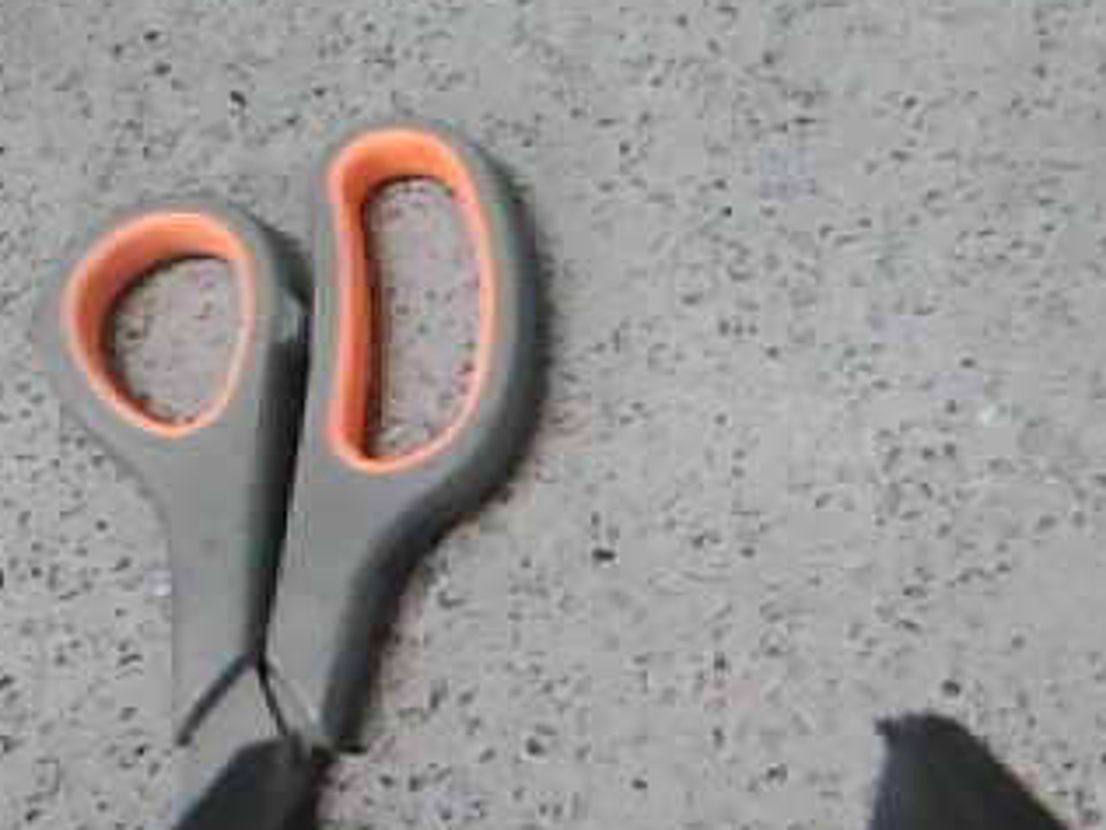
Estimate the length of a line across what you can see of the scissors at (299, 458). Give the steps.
Physical span ≈ 5.9 cm
Opposite edges: (154, 507), (536, 379)
Apparent span = √((536 - 154)² + (507 - 379)²) = 403 px
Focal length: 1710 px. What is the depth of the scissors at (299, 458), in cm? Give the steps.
Distance = focal length · physical span / apparent span = 1710 · 5.9 / 403 = 25.0 cm
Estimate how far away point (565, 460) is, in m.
0.255
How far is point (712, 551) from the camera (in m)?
0.243
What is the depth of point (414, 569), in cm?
24.9
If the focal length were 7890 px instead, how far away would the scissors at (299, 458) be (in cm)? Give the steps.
Distance = focal length · physical span / apparent span = 7890 · 5.9 / 403 = 115.5 cm
